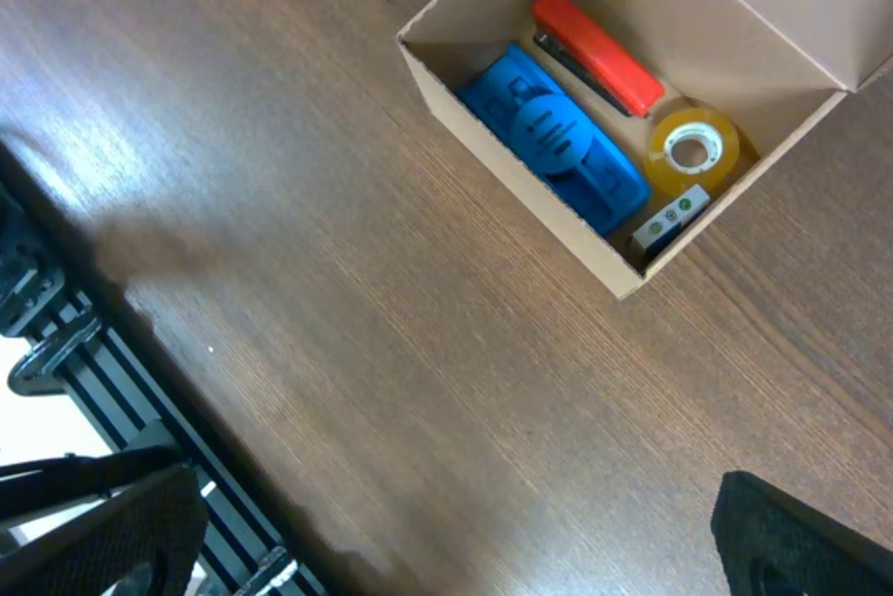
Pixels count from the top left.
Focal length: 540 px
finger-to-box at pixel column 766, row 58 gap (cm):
30
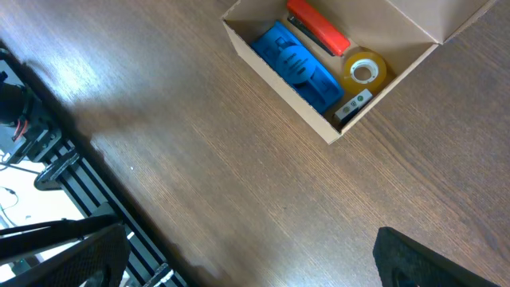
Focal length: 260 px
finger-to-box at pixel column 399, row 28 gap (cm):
30
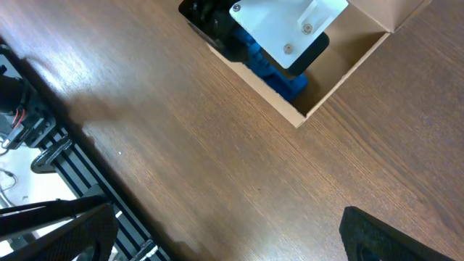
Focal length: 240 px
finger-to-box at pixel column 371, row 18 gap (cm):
29
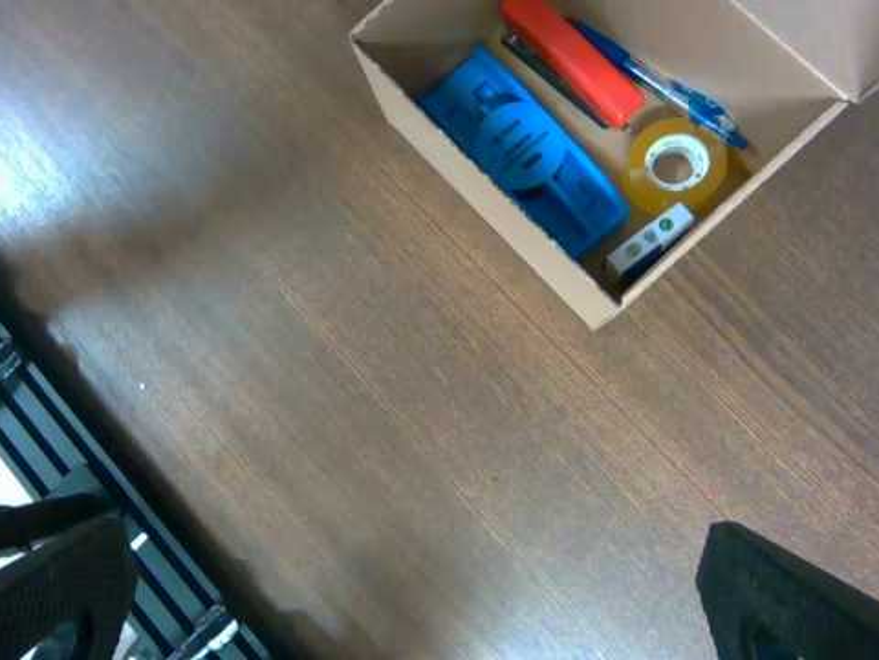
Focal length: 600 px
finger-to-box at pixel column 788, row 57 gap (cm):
29
